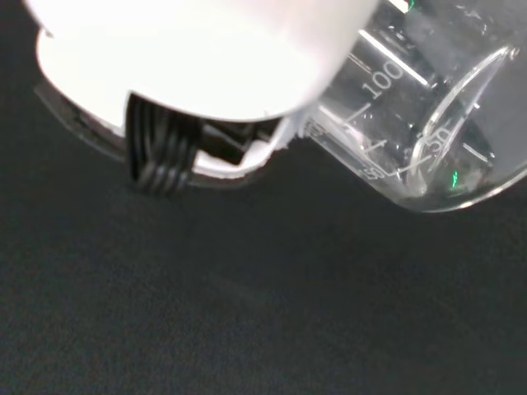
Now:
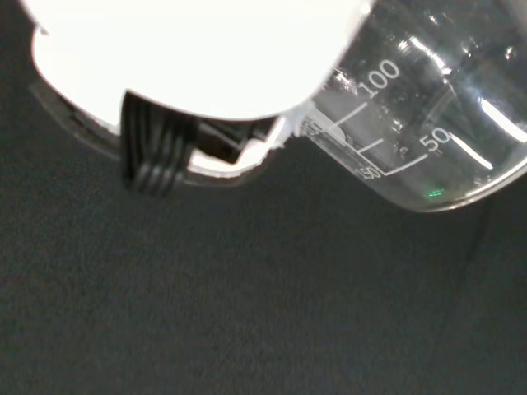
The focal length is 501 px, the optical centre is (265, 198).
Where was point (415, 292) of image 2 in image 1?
out of view
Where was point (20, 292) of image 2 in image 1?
[63, 363]
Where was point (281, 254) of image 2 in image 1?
[352, 343]
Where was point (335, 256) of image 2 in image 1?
[427, 351]
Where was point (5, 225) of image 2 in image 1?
[57, 291]
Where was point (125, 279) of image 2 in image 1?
[169, 358]
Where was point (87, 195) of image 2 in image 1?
[137, 263]
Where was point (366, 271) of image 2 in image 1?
[473, 375]
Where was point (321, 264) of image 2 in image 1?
[408, 361]
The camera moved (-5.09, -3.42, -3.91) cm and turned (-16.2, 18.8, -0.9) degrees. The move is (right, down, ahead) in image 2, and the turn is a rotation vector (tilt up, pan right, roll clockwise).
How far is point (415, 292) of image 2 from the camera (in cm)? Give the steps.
Match in image 1: out of view, so can't triangulate
Estimated depth ~ 33.4 cm
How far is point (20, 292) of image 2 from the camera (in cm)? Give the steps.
Match in image 1: (63, 363)
Lens distortion: small
Corrected for the turn = (63, 363) rotated by (16.2, -18.8, 0.9) degrees = (-149, 228)
Shift in x = -149 - 20 = -169 px
Pixels from centre = -149 - 265 = -414 px
Depth = (focal length * move right - pixels from centre * move ahead) / shift = (501 * (-5.09) - (-414) * (-3.91)) / (-169) = (-2550.09 - 1618.74) / (-169) = -4168.83 / (-169) = 24.7 cm
